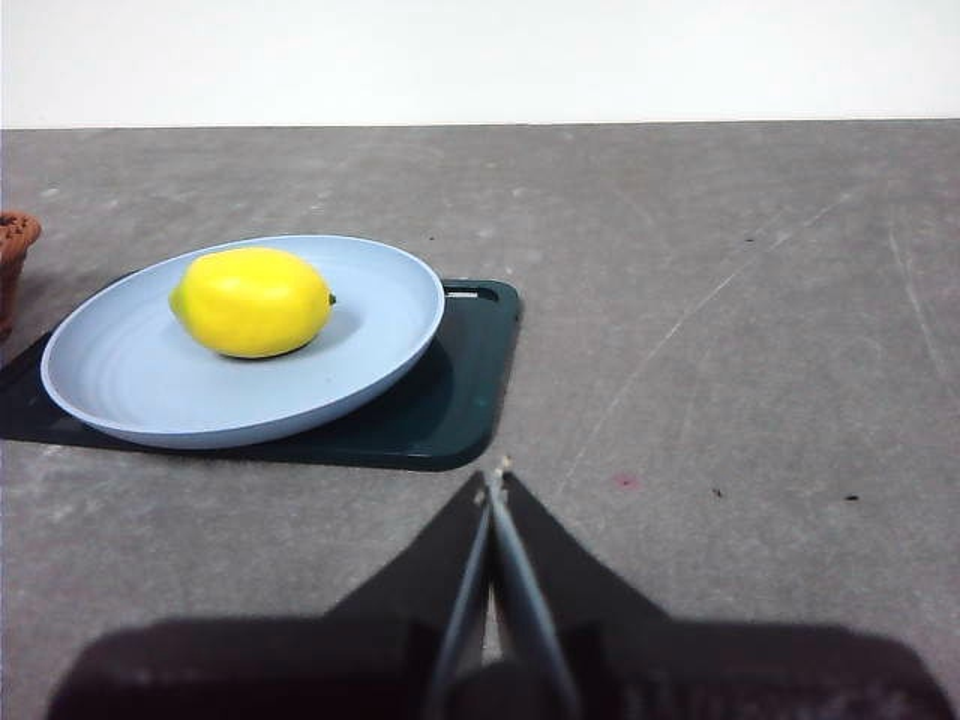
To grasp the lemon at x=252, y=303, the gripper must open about 0.075 m.
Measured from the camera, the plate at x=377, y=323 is 0.378 m away.
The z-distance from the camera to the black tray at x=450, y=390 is 0.338 m.
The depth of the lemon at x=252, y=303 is 0.330 m.
